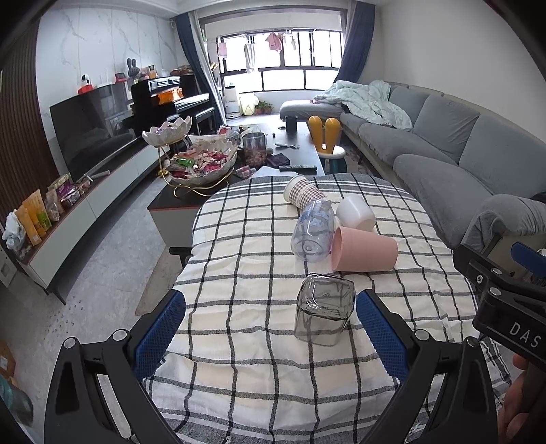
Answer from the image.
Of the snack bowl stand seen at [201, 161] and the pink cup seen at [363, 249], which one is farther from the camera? The snack bowl stand
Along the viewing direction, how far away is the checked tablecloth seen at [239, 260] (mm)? 383 mm
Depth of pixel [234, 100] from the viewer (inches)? 158.0 in
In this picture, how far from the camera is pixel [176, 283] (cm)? 35.0 cm
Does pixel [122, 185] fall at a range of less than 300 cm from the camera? Yes
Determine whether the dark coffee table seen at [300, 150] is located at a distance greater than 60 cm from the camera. Yes
